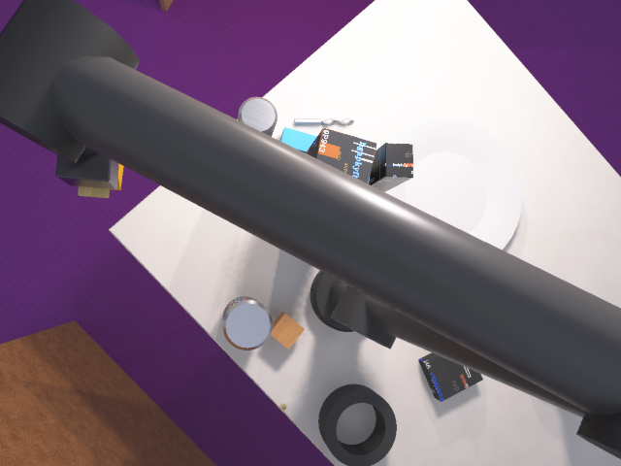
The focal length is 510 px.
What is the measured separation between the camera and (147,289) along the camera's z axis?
1379 millimetres

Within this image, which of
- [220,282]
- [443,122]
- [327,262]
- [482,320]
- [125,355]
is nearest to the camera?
[482,320]

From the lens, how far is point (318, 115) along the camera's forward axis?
83.1 centimetres

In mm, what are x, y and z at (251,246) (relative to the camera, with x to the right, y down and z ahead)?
(-92, 21, 795)

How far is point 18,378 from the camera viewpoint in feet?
2.79

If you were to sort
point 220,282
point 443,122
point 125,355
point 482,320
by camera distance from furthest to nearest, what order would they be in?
point 125,355, point 443,122, point 220,282, point 482,320

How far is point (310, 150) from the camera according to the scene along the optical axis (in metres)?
0.68

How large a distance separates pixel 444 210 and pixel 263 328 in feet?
1.25

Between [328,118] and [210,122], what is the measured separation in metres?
0.52

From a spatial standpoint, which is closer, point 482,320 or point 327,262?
point 482,320

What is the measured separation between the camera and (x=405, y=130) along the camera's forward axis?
0.85m

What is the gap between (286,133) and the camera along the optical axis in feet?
2.58

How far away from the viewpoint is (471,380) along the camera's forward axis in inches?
31.88

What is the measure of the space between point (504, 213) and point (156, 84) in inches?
26.59

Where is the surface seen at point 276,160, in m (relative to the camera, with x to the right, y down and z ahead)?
(-0.022, -0.045, 0.318)

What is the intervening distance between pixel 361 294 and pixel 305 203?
320 millimetres

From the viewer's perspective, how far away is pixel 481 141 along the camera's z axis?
33.83 inches

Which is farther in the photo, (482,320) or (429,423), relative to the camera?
(429,423)

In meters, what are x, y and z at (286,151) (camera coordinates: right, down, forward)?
(-0.015, -0.052, 0.325)

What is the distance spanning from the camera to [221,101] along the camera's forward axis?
4.775 ft

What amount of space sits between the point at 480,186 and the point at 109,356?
1037mm

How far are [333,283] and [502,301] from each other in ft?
1.60
